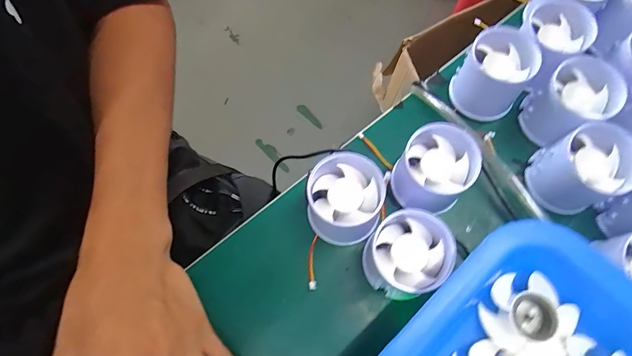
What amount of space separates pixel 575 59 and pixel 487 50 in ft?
0.21

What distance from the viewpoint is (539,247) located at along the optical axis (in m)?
0.18

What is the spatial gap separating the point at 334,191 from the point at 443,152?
0.08 meters

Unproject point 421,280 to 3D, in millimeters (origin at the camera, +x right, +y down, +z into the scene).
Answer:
(68, 66, 230)

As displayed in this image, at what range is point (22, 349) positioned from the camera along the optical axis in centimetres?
37.5

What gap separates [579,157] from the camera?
25.3 centimetres

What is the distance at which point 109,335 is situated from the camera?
0.689 ft

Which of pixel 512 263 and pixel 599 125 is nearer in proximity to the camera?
pixel 512 263

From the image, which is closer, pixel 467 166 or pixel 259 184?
pixel 467 166

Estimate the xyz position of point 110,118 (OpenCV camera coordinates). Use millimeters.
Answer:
(-154, -44, 287)

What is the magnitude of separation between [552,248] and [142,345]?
0.753 ft

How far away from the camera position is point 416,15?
1501 mm

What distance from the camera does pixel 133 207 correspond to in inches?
10.61

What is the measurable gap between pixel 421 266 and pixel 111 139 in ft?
0.79

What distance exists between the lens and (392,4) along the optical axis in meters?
1.58

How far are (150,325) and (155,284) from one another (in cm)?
3.1

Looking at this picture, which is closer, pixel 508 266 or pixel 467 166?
pixel 508 266

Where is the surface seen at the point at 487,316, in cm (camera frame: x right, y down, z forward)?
(9.3, 7.4, 19.0)

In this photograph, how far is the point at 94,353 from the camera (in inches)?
8.23

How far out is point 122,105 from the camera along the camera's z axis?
0.954ft

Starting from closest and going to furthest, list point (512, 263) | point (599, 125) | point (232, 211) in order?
point (512, 263)
point (599, 125)
point (232, 211)

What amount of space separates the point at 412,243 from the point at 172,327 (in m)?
0.16

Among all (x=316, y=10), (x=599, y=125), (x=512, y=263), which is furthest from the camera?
(x=316, y=10)
